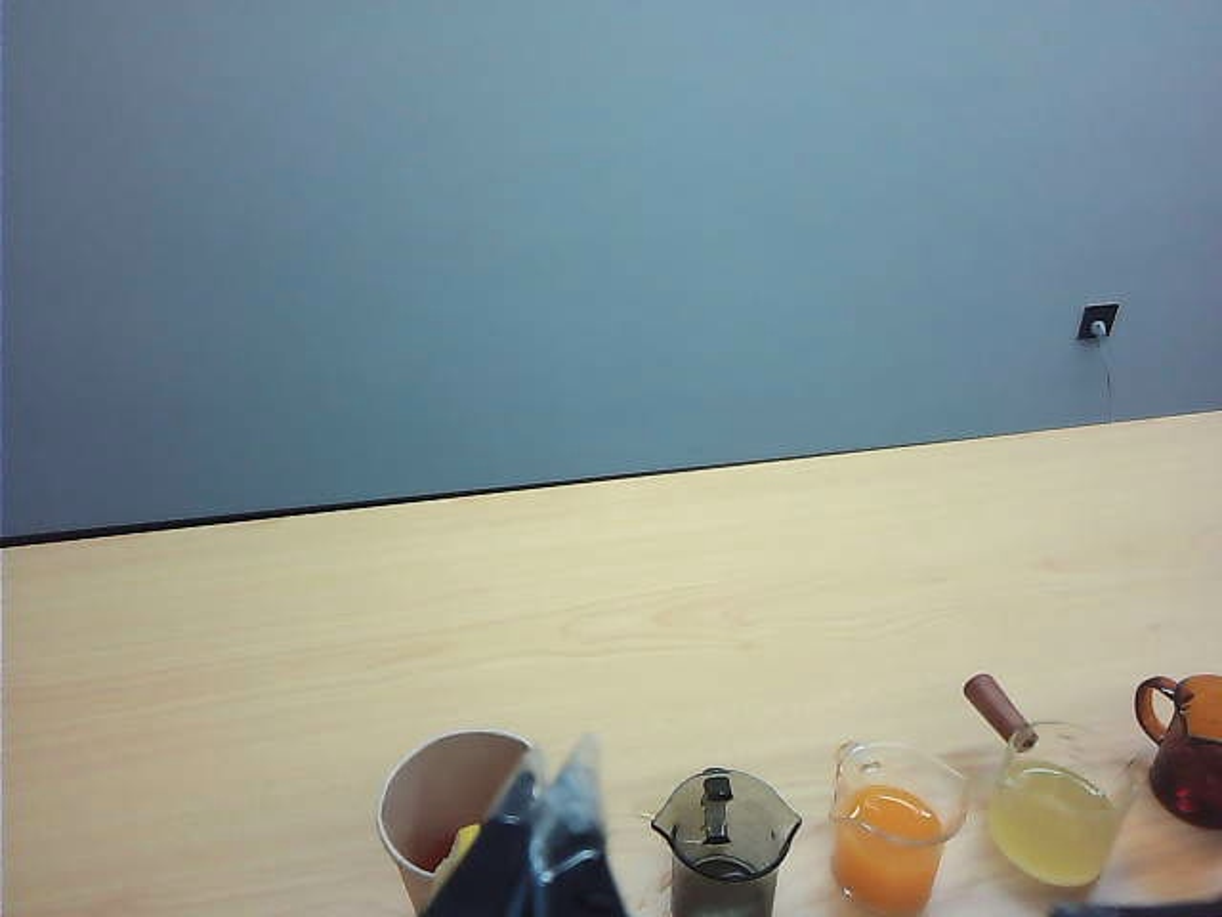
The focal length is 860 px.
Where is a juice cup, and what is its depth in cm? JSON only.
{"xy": [902, 803], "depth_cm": 43.4}
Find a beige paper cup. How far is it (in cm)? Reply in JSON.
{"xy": [443, 788], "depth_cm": 41.2}
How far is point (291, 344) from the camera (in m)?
1.672
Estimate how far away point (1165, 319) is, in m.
2.159
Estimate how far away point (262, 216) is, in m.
1.529
